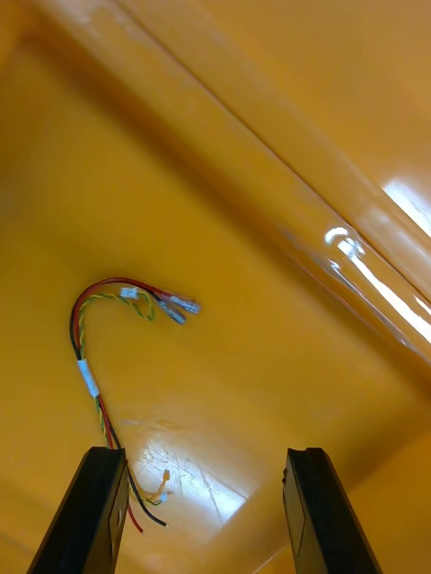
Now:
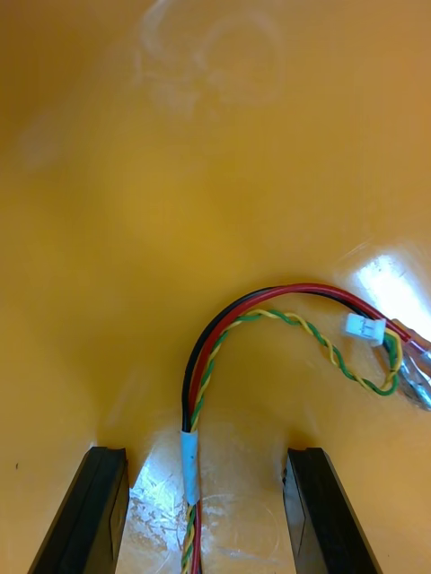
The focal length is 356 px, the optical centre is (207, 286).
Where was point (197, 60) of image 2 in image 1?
[31, 197]
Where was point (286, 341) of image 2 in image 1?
[111, 306]
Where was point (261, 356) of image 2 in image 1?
[102, 316]
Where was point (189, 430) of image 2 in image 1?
[80, 358]
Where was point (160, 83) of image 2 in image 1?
[19, 210]
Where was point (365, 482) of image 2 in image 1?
[176, 367]
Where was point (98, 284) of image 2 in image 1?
[20, 300]
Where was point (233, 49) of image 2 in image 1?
[44, 190]
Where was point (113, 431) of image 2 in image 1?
[48, 368]
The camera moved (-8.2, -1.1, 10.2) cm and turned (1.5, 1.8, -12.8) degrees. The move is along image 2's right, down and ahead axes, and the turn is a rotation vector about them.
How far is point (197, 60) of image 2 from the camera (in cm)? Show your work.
Same point in image 1: (31, 197)
Lens distortion: small
Corrected for the turn = (31, 197) rotated by (-1.5, -1.8, 12.8) degrees = (42, 167)
Parallax in x = 42 − 197 = -155 px
Pixels from centre = 42 − 207 = -165 px
Depth = (focal length × move right − pixels from centre × move ahead) / parallax = (356 × (-8.2) − (-165) × 10.2) / (-155) = (-2919.2 − (-1683)) / (-155) = -1236.2 / (-155) = 8.0 cm
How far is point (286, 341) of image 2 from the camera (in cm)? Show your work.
Same point in image 1: (111, 306)
Lens distortion: small
Corrected for the turn = (111, 306) rotated by (-1.5, -1.8, 12.8) degrees = (96, 292)
Parallax in x = 96 − 286 = -190 px
Pixels from centre = 96 − 207 = -111 px
Depth = (focal length × move right − pixels from centre × move ahead) / parallax = (356 × (-8.2) − (-111) × 10.2) / (-190) = (-2919.2 − (-1132.2)) / (-190) = -1787 / (-190) = 9.4 cm
